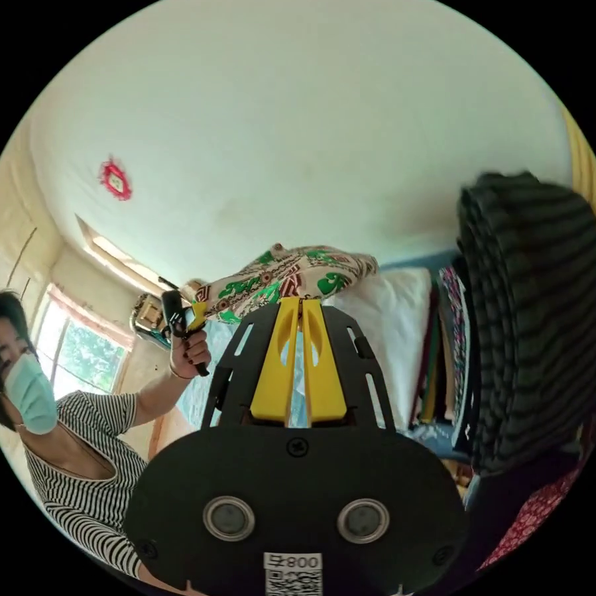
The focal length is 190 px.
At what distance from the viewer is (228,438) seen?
0.044 meters

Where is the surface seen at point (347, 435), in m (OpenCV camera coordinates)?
(0.015, 0.042, 0.047)

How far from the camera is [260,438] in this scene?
0.149 ft

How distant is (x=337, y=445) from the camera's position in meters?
0.044

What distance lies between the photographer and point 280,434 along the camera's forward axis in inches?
1.85

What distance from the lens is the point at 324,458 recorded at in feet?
0.134

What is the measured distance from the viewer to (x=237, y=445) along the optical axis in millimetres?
43

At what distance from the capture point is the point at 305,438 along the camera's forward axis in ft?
0.151

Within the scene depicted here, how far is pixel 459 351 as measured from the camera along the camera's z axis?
1.243 ft

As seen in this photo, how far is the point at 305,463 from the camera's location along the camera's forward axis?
1.56 inches
